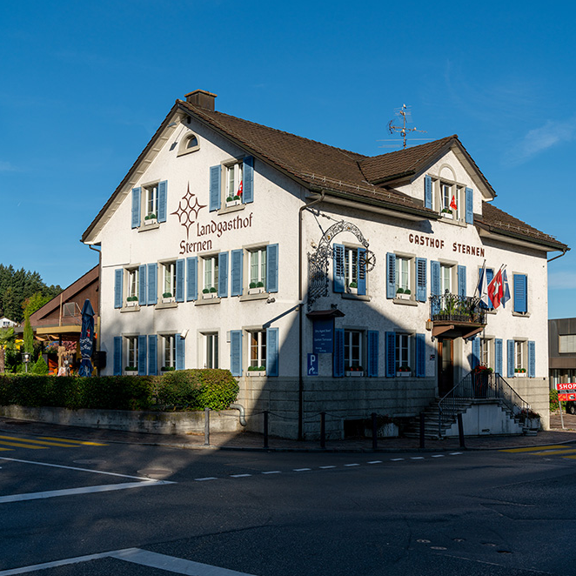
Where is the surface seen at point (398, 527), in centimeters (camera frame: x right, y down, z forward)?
(127, 274, 874)

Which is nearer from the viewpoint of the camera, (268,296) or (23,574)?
(23,574)

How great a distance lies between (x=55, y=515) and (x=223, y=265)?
638 inches

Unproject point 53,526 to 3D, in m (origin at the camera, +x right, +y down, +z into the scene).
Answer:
(-2.66, 2.71, 8.68)

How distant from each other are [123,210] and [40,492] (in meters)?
19.9

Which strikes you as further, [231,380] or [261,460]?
[231,380]

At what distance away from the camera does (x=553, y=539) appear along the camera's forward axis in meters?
8.27

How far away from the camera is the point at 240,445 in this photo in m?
20.0

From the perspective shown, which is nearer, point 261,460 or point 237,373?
point 261,460

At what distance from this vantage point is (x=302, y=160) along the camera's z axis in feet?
84.3

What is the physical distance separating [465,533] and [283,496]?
10.9 ft

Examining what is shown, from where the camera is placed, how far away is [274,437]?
75.2 feet

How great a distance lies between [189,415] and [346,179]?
30.1ft

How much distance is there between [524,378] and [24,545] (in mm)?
25930

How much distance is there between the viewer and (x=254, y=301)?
24047mm

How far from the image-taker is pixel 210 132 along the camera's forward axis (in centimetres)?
2632

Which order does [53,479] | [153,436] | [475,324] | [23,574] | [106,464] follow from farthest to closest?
[475,324]
[153,436]
[106,464]
[53,479]
[23,574]

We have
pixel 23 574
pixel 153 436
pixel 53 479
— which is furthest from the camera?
pixel 153 436

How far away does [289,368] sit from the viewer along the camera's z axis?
22751mm

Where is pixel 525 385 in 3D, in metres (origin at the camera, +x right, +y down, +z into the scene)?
(9.47, 3.91, 30.59)

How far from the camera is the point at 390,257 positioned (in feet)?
82.7

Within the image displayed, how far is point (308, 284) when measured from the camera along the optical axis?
22641 millimetres

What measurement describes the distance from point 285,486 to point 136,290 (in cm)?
1842
